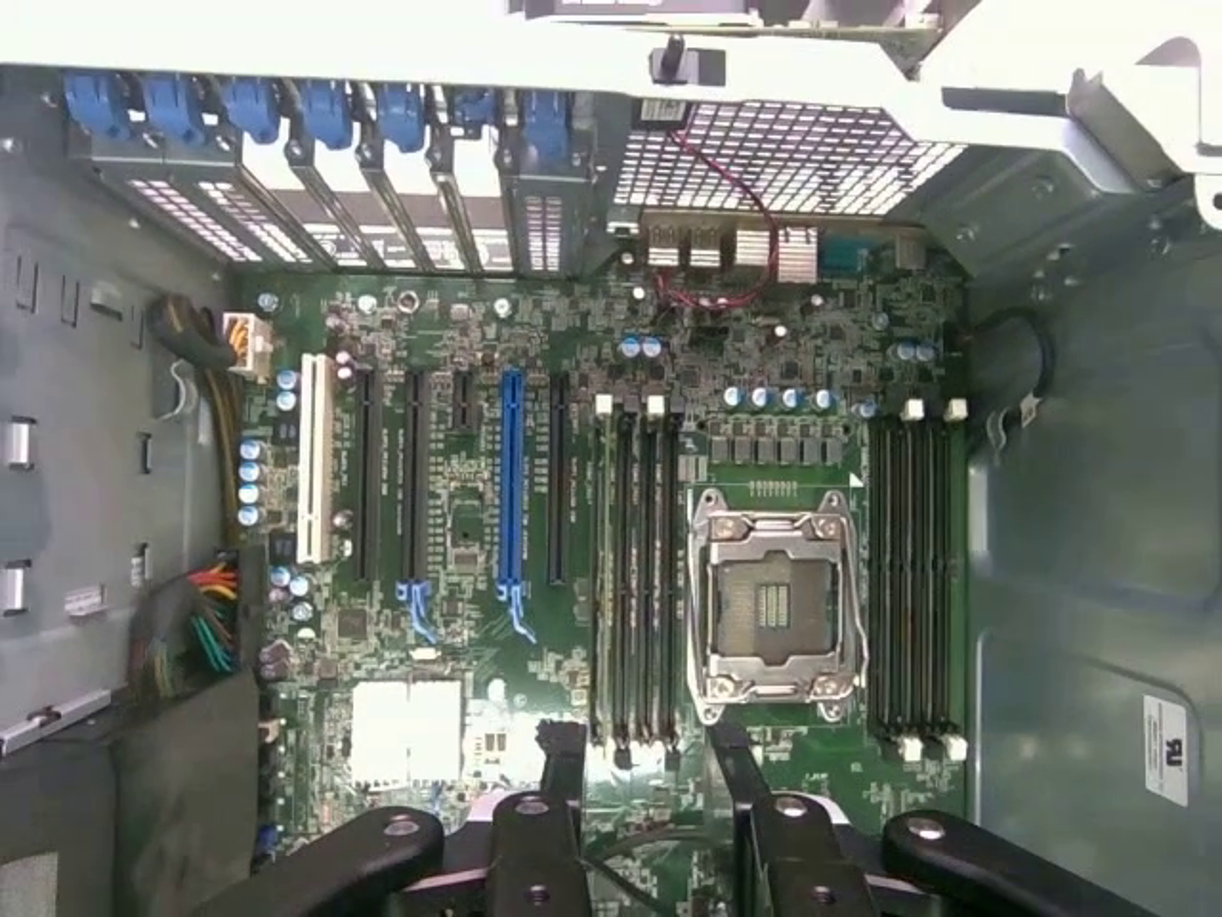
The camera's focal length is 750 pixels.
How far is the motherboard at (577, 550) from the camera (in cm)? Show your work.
Physical size: about 31.0 cm
Endpoints: (272, 563), (965, 534)
Size in pixels = sqrt((965 - 272)^2 + (563 - 534)^2) = 694 px
Distance from the camera = focal length * physical size / size in pixels = 750 * 31.0 / 694 = 33.5 cm
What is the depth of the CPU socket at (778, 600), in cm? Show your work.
Physical size: about 8.4 cm
Endpoints: (778, 512), (778, 702)
Size in pixels = 702 - 512 = 190 px
Distance from the camera = focal length * physical size / size in pixels = 750 * 8.4 / 190 = 33.2 cm
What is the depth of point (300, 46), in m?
0.180
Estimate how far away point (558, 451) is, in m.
0.333
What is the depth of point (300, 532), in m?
0.310
